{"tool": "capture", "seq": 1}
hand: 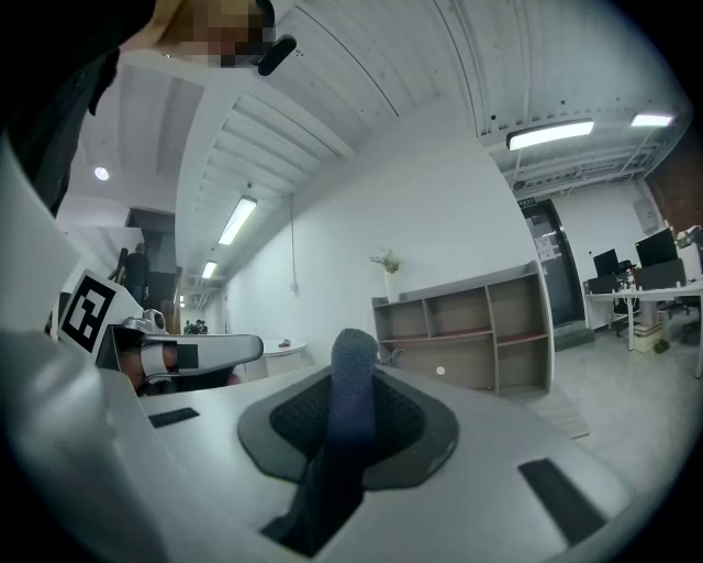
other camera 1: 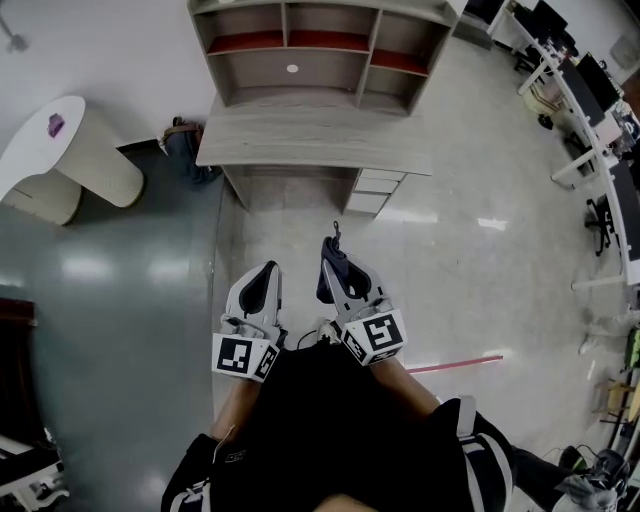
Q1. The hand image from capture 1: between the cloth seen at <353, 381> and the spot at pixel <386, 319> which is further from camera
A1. The spot at pixel <386, 319>

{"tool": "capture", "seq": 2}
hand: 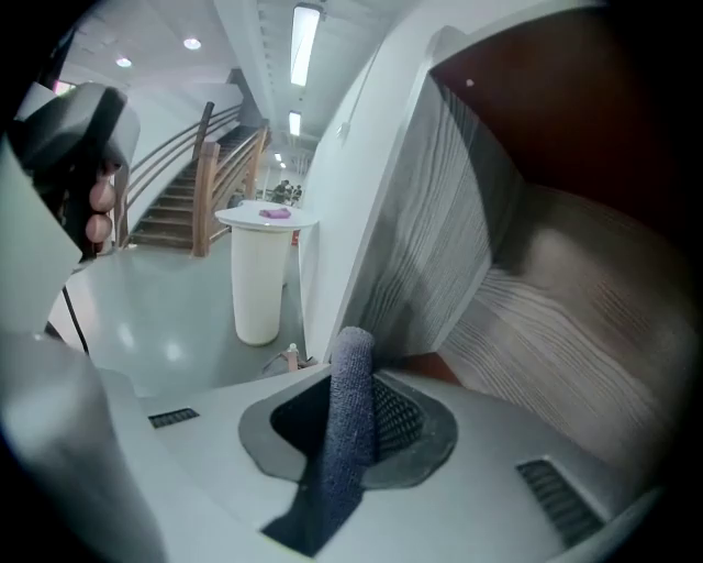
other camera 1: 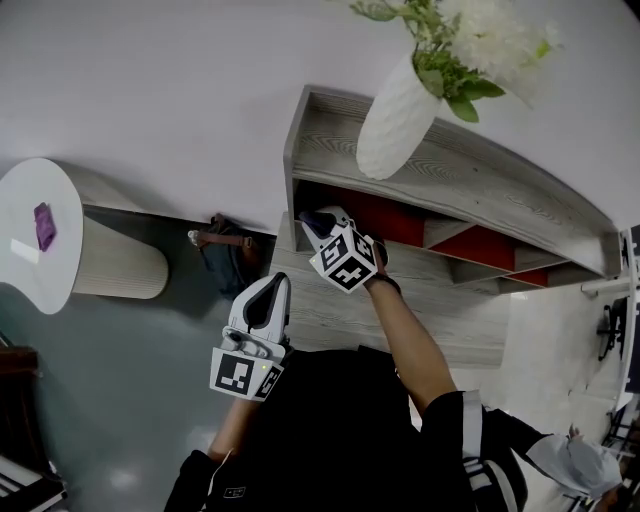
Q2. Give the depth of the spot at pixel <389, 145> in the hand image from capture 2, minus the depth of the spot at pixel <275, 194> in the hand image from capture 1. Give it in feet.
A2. -5 feet

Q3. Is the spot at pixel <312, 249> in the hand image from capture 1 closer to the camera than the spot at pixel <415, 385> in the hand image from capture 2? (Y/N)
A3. N

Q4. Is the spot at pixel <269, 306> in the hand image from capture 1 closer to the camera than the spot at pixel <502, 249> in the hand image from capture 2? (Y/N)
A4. N

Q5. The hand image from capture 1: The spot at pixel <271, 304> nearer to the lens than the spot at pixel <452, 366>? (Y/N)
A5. N

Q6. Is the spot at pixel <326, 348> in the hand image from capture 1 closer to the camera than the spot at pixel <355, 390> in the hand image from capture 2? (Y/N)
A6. N

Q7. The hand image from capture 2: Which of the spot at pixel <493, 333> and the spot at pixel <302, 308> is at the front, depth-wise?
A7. The spot at pixel <493, 333>

